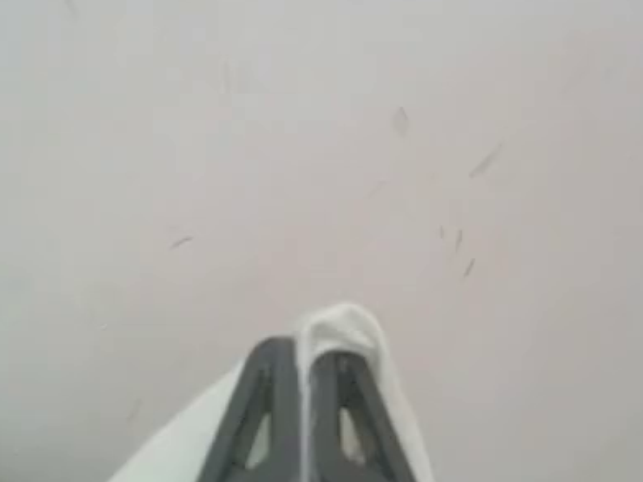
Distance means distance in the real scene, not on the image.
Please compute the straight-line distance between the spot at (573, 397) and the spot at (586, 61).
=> Approximately 24.8 centimeters
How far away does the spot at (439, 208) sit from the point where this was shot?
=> Approximately 52.5 centimeters
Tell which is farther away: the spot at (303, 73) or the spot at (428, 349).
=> The spot at (428, 349)
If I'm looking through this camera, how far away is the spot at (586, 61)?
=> Approximately 50.4 centimeters
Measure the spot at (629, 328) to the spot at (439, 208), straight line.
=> Approximately 17.9 centimeters
